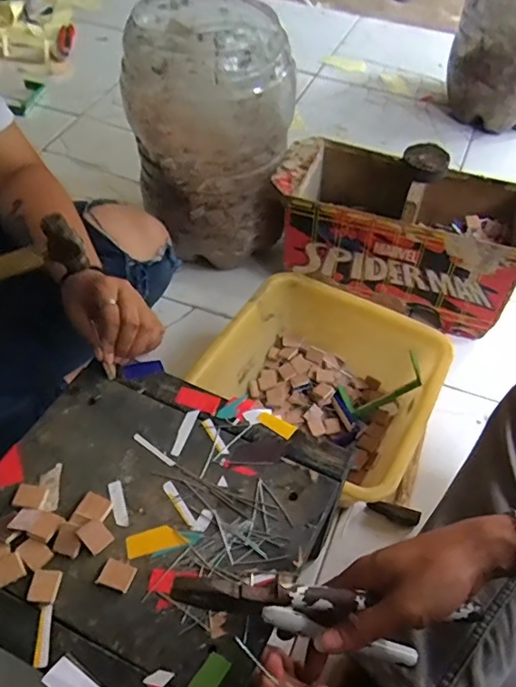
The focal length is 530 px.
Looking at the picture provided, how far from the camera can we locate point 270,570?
1.342 feet

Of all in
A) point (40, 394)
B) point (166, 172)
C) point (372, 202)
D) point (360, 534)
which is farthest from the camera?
point (372, 202)

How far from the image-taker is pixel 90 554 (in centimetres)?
41.5

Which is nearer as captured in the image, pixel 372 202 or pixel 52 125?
pixel 372 202

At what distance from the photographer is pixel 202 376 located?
26.54 inches

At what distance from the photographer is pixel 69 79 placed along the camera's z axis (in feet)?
4.16

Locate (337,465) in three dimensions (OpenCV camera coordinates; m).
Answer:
(0.073, 0.112, 0.476)

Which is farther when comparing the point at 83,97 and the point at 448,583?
the point at 83,97

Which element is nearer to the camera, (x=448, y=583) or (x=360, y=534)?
(x=448, y=583)

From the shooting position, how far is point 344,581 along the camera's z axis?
1.226ft

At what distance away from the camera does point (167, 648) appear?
1.218 ft

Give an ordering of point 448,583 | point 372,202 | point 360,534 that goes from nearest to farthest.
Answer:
point 448,583
point 360,534
point 372,202

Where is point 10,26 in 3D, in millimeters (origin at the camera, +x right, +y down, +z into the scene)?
(-581, -736, 1402)

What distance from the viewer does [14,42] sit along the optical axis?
4.457ft

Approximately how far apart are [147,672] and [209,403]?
0.24m

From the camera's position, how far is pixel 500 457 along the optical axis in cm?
50.5

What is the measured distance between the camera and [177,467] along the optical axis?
1.546 feet

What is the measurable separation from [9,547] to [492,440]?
1.489 ft

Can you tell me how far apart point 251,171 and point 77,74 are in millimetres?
708

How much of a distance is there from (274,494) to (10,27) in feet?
4.64

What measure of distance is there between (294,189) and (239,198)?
0.09m

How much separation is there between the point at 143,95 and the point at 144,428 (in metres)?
0.46

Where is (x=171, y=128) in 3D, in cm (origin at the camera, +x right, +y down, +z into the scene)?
(-11.3, -27.9, 75.9)
